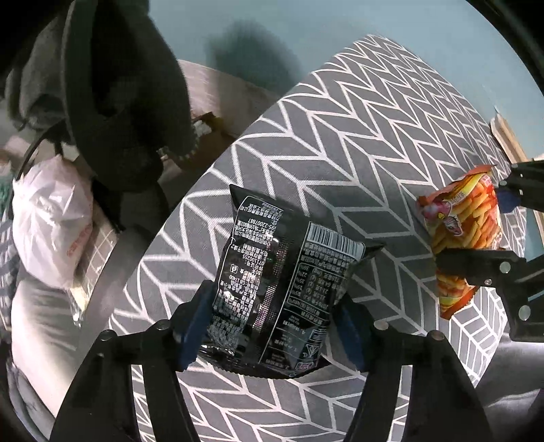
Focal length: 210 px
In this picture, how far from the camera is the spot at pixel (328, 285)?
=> The depth is 9.2 centimetres.
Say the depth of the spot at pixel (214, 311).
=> Maybe 10.0 centimetres.
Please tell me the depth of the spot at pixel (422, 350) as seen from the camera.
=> 5.8 centimetres, roughly.
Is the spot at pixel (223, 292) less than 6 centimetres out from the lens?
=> No.
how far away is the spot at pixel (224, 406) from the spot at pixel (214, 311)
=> Roughly 8.7 centimetres in a straight line.
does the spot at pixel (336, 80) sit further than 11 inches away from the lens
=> No.
